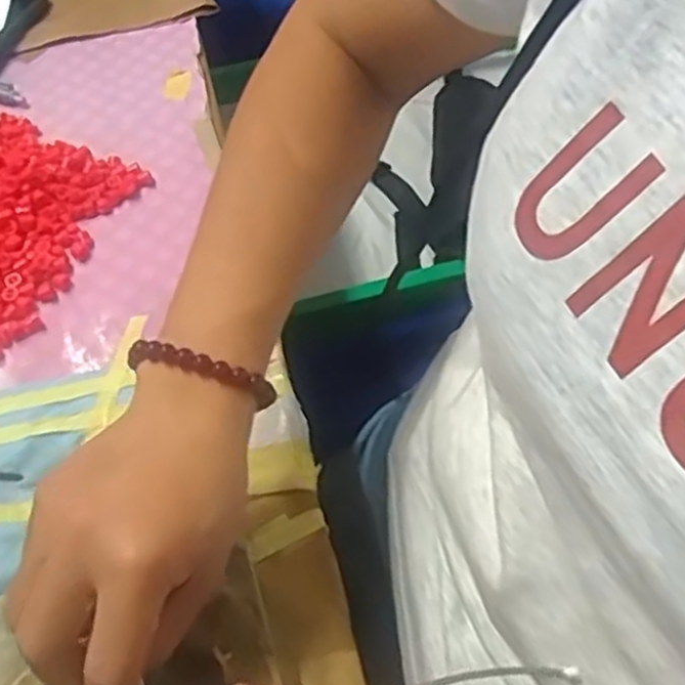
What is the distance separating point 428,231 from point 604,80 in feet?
2.081

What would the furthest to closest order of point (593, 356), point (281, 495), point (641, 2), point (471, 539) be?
point (281, 495), point (471, 539), point (593, 356), point (641, 2)

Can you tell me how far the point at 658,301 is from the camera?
0.193 meters

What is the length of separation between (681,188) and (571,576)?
15.2cm

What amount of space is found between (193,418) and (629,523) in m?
0.159

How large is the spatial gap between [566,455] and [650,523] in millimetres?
26

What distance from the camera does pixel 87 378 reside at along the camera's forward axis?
1.383 ft

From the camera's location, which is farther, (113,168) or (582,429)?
(113,168)

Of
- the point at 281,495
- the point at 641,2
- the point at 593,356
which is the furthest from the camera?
the point at 281,495

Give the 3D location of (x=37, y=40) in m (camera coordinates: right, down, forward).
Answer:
(-0.237, -0.234, 0.573)

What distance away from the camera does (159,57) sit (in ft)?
1.858

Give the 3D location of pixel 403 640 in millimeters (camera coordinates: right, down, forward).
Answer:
(26, 134, 403)

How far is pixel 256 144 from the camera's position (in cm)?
34.8

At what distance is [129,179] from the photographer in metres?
0.491

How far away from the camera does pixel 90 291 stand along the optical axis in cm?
45.5

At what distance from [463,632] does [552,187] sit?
0.695ft

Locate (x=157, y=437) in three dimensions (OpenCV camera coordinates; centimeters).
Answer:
(-7.0, 3.5, 30.0)

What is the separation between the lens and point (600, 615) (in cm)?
28.2

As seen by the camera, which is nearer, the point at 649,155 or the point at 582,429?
the point at 649,155

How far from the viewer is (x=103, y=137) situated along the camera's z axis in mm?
517

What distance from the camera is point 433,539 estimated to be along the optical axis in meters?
0.376

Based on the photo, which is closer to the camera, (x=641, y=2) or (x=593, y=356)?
(x=641, y=2)

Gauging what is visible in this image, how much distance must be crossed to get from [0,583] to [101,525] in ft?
0.420
